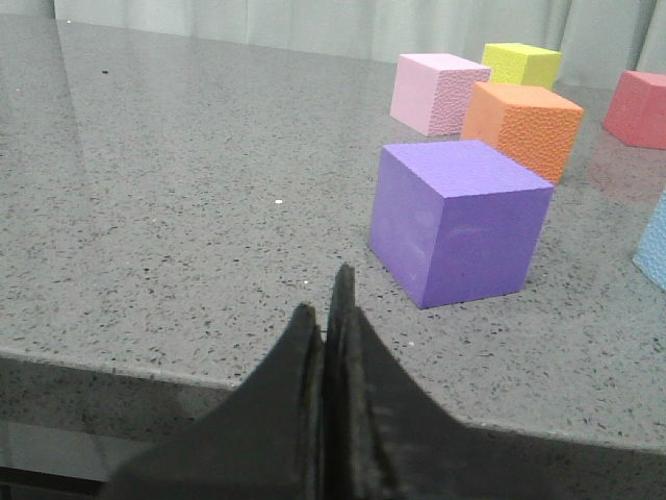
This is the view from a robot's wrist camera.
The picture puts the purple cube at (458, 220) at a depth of 0.222 m.
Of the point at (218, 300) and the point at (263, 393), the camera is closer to the point at (263, 393).
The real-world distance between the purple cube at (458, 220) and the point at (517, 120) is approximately 0.173 m.
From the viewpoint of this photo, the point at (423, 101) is 0.465 m away.
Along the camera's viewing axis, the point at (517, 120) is 0.360 m out.
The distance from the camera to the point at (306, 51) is 0.759 m.
